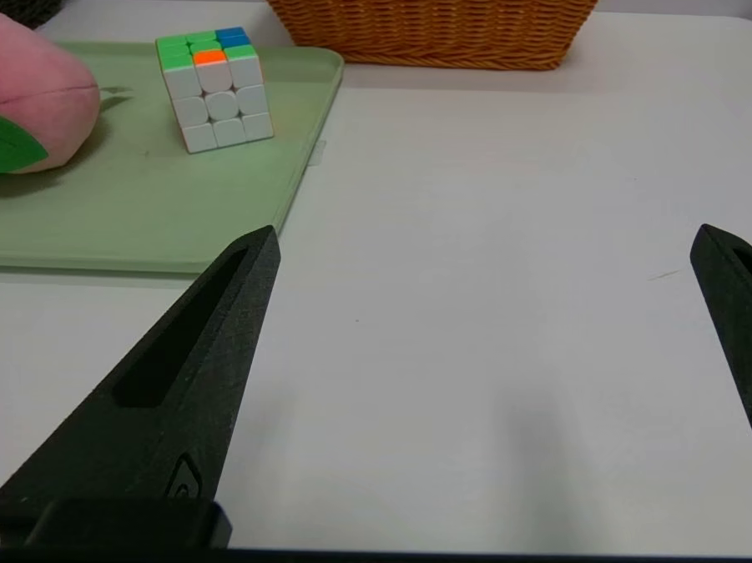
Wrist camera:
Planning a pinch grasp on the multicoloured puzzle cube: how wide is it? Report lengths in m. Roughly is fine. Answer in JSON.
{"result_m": 0.05}
